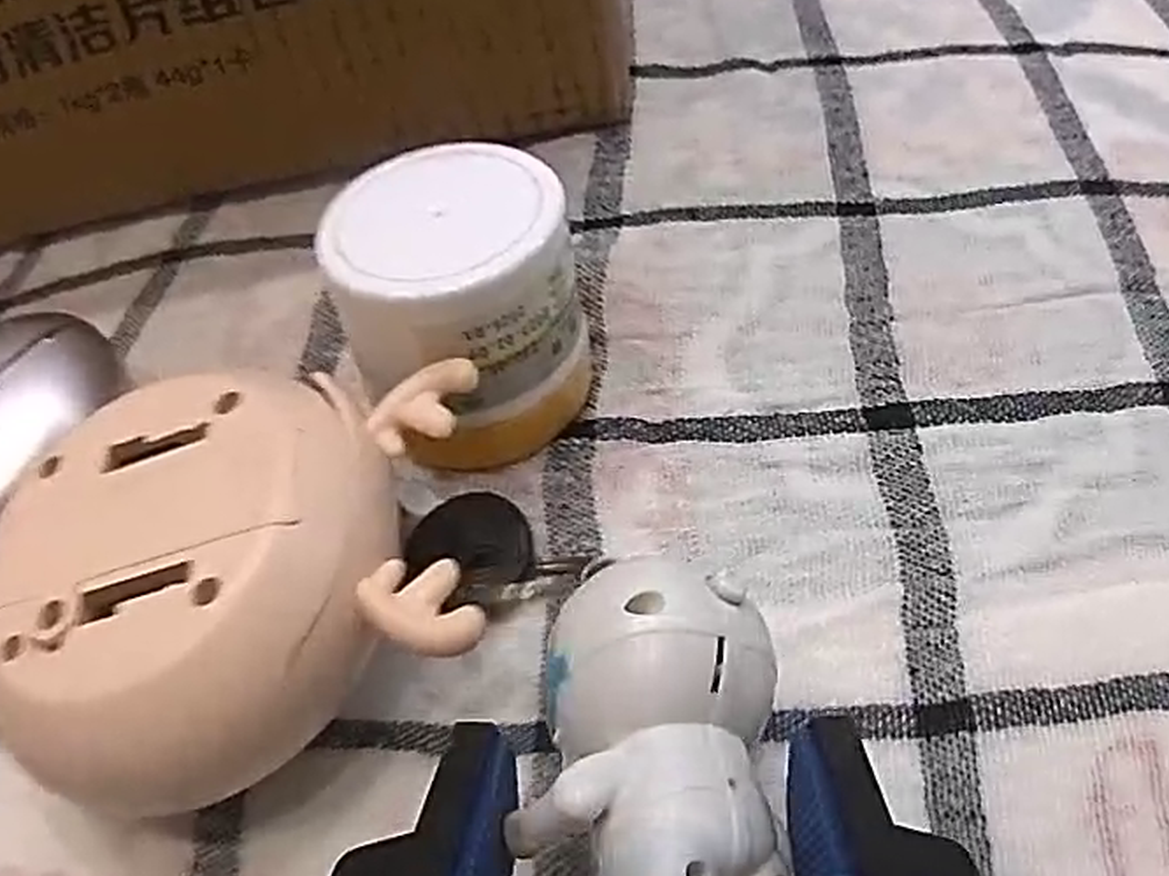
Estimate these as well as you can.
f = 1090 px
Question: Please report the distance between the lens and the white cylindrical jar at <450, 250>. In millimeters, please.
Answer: 155 millimeters

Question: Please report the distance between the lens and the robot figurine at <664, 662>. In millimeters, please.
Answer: 115 millimeters

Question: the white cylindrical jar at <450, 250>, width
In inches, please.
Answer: 1.4 inches

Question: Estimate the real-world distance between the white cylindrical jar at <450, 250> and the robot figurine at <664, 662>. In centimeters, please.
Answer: 7.3 centimeters

